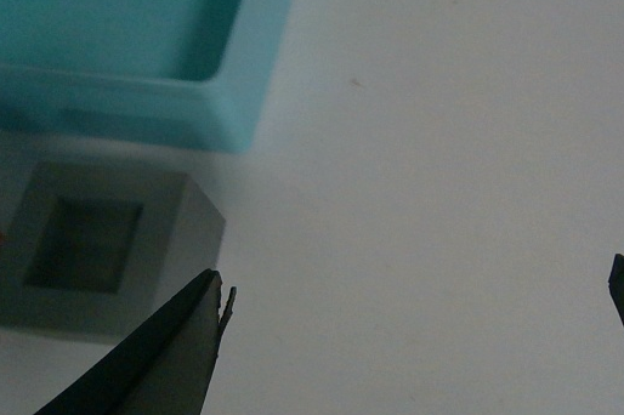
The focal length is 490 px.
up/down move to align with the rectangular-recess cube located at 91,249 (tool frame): Down 10.5 cm
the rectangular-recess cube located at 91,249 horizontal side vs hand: Left
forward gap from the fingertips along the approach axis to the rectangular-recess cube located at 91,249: 13.3 cm
